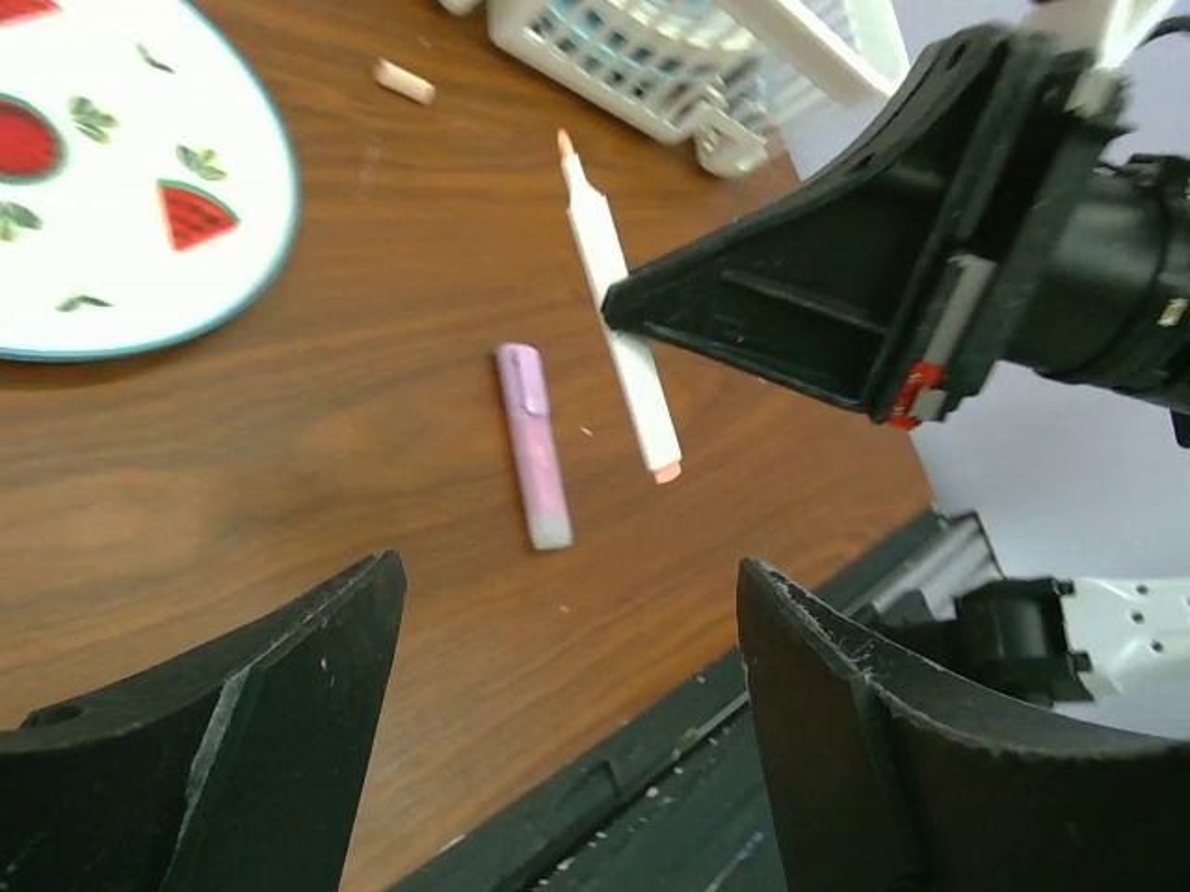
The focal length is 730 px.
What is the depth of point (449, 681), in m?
0.335
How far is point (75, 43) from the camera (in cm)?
30.5
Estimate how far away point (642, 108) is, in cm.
54.8
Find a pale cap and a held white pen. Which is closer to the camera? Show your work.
Pale cap: pixel (404, 80), depth ~ 42.3 cm
Held white pen: pixel (629, 363), depth ~ 22.6 cm
Comparison: 22.6 < 42.3
Closer to the camera: held white pen
